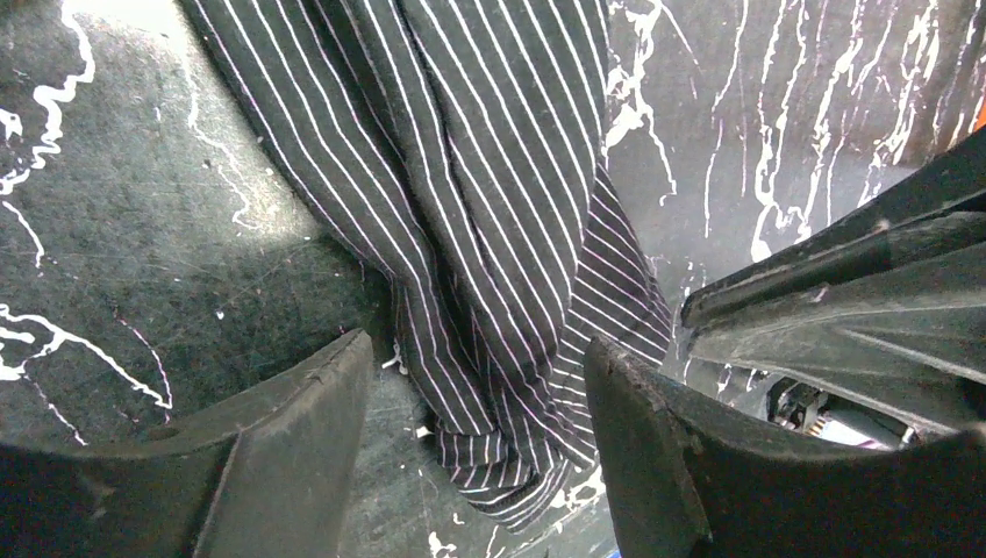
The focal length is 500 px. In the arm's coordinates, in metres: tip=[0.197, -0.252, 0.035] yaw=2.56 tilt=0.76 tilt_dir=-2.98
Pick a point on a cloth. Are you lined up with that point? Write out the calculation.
Cloth: at (422, 104)
Where the gripper would land if lowered straight down: (475, 343)
Error right in the image ≈ -0.016 m
Error up in the image ≈ 0.067 m
Image right, in the arm's axes = (cos(yaw), sin(yaw)) = (cos(2.56), sin(2.56)) = (-0.836, 0.549)
Image up, in the arm's axes = (-sin(yaw), cos(yaw)) = (-0.549, -0.836)
Move = error right · image right + error up · image up = -0.016 · (-0.836, 0.549) + 0.067 · (-0.549, -0.836) = (-0.023, -0.065) m
Target = tip + move = (0.197, -0.252) + (-0.023, -0.065) = (0.174, -0.317) m
Distance to move = √((-0.023)² + (-0.065)²) = 0.069 m
Lined up (within 0.02 m)? 0.069 ≥ 0.02, so no
